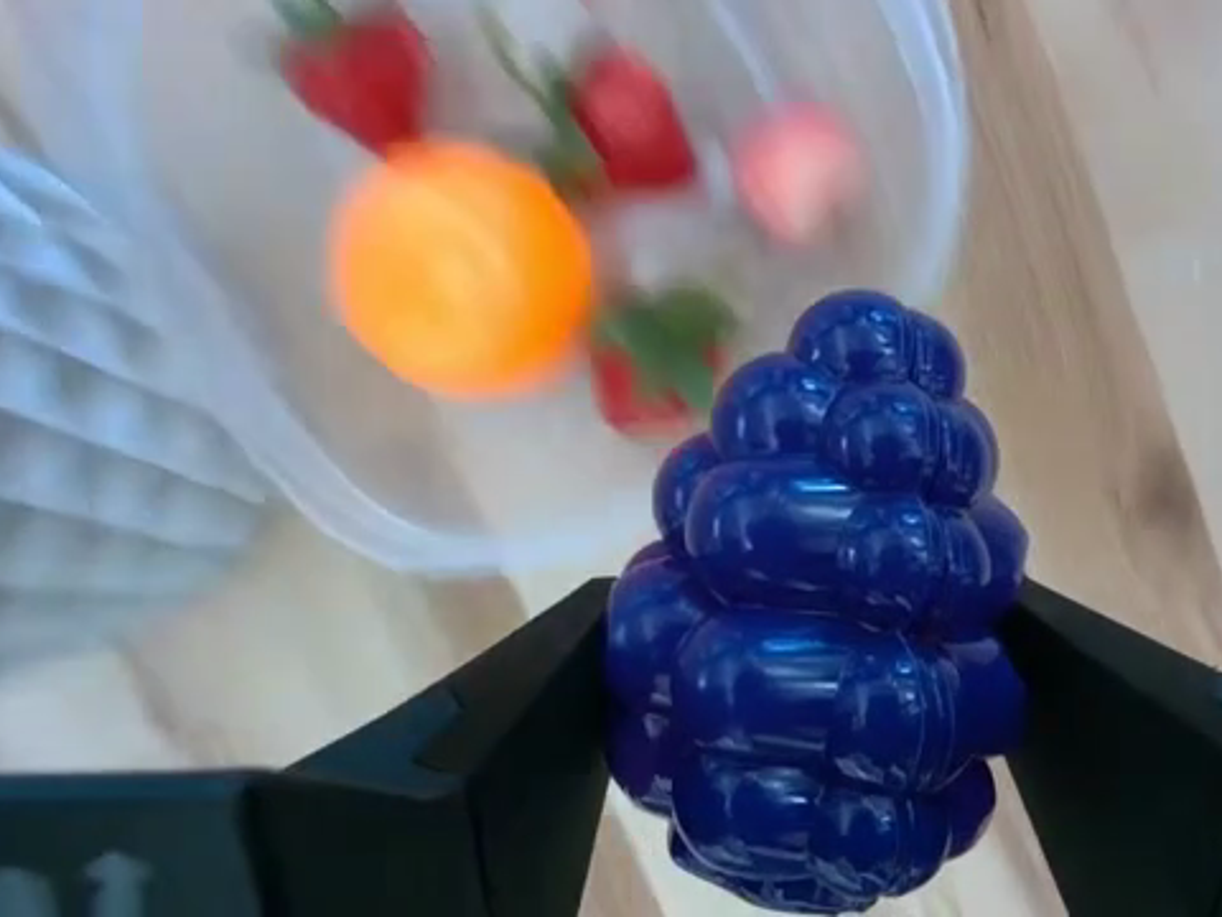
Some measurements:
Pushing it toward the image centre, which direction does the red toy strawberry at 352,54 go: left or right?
right

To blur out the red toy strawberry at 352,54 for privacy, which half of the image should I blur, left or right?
left

